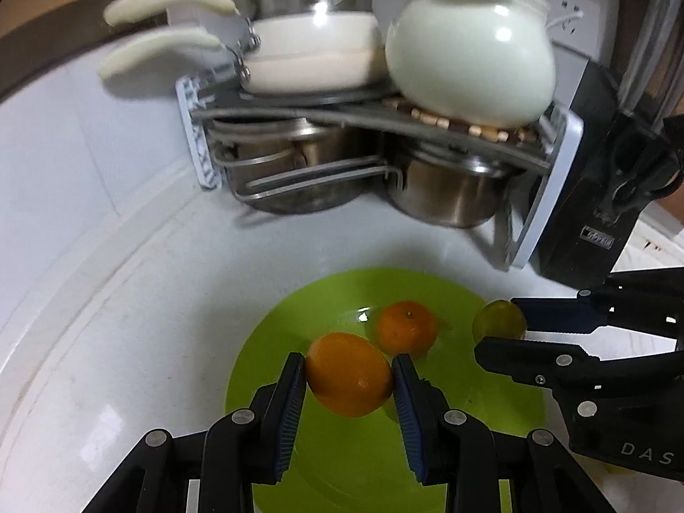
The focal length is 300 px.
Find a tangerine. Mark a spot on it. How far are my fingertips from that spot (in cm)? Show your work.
Where the fingertips would meet: pixel (348, 363), depth ≈ 13.1 cm
Tangerine: pixel (407, 327), depth ≈ 19.4 cm
Ahead = object depth − fingertip depth = 19.4 − 13.1 = 6.3 cm
Right of the fingertips ≈ 3.9 cm
Down from the fingertips ≈ -0.6 cm
Total distance = √(ahead² + right² + down²) = √(6.3² + 3.9² + (-0.6)²) = 7.4 cm
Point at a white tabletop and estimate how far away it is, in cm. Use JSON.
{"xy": [109, 296], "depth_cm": 25.2}
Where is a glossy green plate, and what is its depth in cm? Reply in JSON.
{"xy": [274, 325], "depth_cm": 21.5}
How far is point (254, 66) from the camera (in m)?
0.227
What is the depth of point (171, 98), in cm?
26.8
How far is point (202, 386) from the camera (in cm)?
20.0
